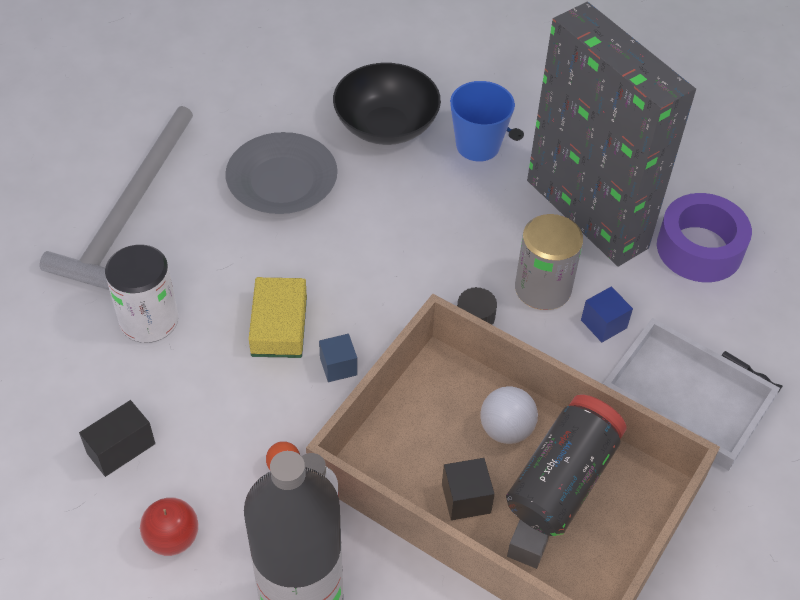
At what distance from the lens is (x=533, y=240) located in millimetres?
1449

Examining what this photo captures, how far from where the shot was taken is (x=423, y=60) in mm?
1804

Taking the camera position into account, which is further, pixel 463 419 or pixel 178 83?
pixel 178 83

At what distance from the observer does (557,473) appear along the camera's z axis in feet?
4.089

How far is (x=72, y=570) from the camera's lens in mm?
1293

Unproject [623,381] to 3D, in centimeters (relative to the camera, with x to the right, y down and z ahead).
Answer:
(27.4, 10.0, 145.5)

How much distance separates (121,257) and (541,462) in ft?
1.823

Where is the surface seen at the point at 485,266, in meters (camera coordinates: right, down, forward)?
(0.113, -0.044, 1.564)

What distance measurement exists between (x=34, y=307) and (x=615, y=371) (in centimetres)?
73.3

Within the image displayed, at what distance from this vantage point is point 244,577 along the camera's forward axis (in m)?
1.293

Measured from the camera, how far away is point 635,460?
1.389 meters

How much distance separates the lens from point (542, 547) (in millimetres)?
1281

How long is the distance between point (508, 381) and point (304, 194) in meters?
0.401

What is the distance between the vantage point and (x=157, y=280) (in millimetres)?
1400

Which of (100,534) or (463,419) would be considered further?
(463,419)

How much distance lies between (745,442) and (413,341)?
40.7 cm

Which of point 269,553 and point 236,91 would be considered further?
point 236,91
